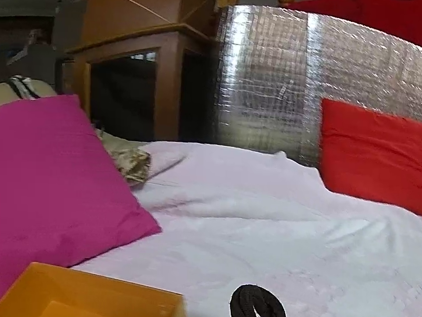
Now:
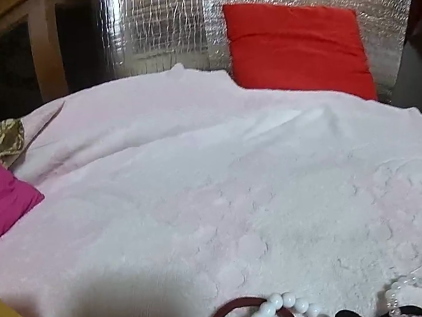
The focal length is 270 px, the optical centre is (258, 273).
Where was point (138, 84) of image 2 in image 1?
[249, 161]
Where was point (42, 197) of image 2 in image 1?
[160, 230]
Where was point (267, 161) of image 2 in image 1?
[342, 265]
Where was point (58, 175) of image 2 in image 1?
[171, 215]
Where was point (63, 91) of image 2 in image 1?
[174, 135]
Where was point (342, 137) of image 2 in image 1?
[394, 254]
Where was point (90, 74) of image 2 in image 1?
[196, 125]
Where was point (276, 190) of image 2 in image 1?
[345, 289]
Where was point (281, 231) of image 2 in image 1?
[345, 316]
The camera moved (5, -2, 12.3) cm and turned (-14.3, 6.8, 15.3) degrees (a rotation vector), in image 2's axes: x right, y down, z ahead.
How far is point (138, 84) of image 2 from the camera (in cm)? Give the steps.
Same point in image 1: (249, 161)
Lens distortion: too large to triangulate
Depth by eye ≈ 36.1 cm
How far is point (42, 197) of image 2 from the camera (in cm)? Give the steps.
Same point in image 1: (160, 230)
Lens distortion: too large to triangulate
Depth by eye ≈ 27.4 cm
